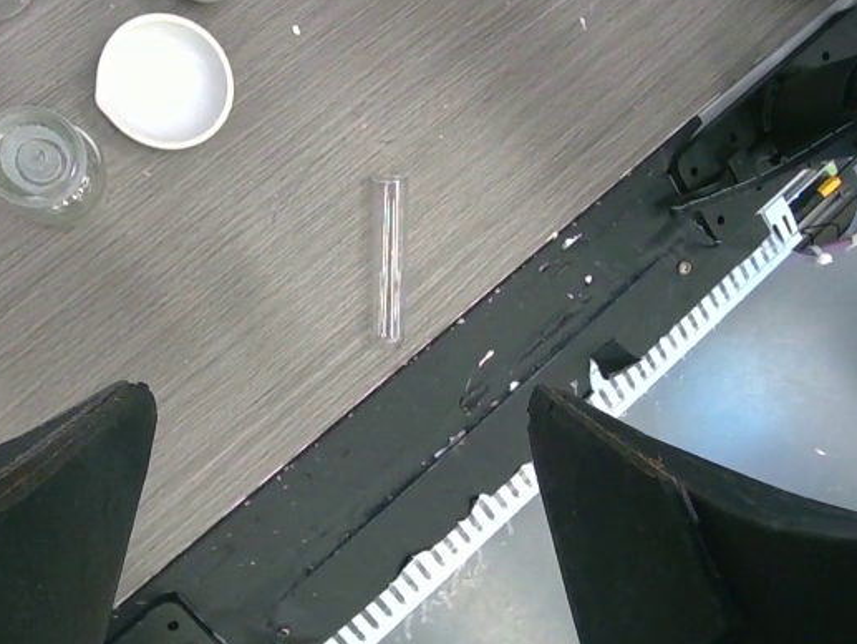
I need the width of the white dish at pixel column 163, row 78. Around 6.5 centimetres.
